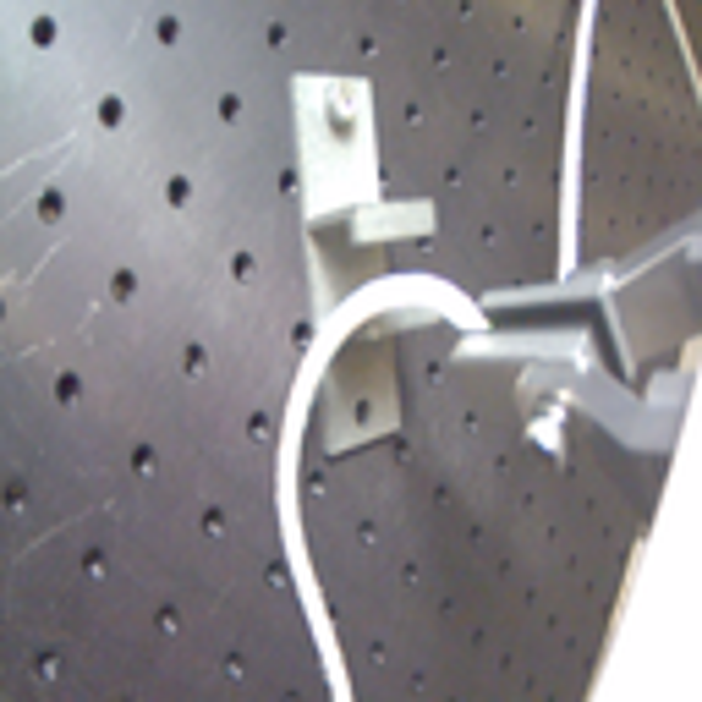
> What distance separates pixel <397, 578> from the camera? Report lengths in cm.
19.6
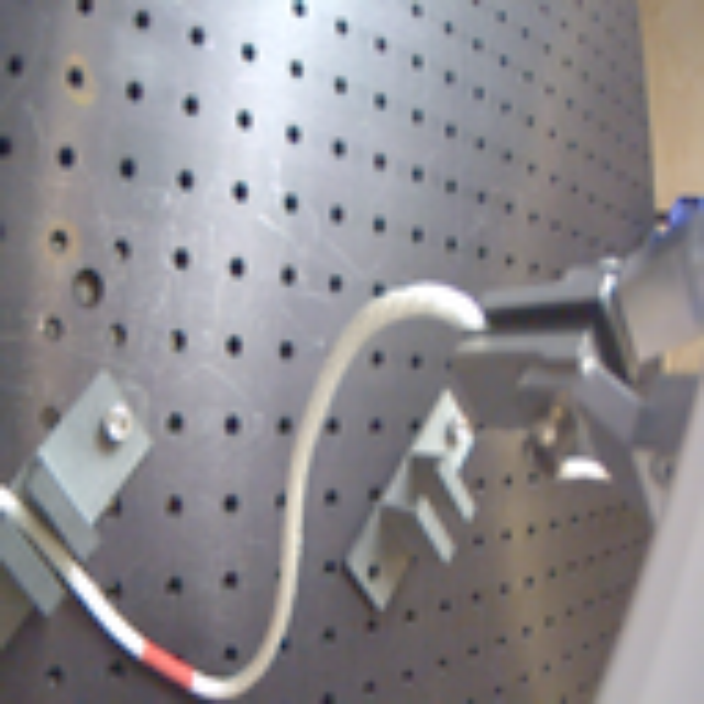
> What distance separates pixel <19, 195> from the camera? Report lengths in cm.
18.2
